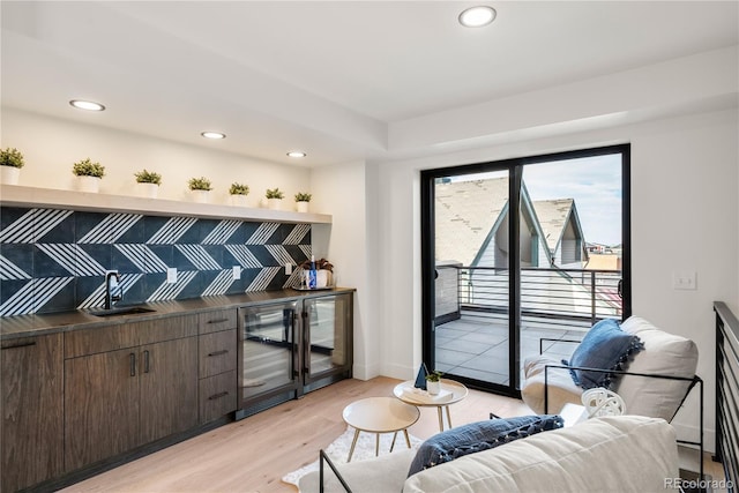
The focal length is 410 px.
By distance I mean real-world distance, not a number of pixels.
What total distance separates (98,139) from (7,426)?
190 cm

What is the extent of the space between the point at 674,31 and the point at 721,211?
47.0 inches

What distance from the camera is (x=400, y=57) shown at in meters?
2.48

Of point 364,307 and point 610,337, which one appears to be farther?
point 364,307

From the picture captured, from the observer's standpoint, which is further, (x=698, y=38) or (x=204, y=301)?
(x=204, y=301)

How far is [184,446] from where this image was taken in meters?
2.74

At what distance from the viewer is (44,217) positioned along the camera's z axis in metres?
2.65

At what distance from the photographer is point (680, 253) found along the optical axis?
2742mm

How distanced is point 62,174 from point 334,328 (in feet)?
8.18

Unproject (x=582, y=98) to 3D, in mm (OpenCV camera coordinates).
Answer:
(1466, -1017, 2799)

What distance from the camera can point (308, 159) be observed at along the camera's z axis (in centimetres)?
408

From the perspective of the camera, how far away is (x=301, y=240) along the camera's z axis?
443 cm

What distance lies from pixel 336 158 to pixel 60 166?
2212 millimetres

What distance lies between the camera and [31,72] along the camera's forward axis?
203 centimetres

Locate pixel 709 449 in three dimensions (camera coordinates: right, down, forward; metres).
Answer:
(2.20, 1.31, 2.63)

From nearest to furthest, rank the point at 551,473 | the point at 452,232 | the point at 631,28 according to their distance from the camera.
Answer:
the point at 551,473
the point at 631,28
the point at 452,232

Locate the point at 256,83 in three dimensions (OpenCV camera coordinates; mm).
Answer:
(-732, -1058, 2645)

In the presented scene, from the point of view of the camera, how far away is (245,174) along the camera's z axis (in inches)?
154

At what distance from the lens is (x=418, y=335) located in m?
4.13

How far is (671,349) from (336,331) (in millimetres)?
2810

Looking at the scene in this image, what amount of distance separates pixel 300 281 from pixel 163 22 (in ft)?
8.84

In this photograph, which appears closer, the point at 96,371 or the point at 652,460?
the point at 652,460

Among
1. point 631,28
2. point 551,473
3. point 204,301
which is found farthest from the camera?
point 204,301
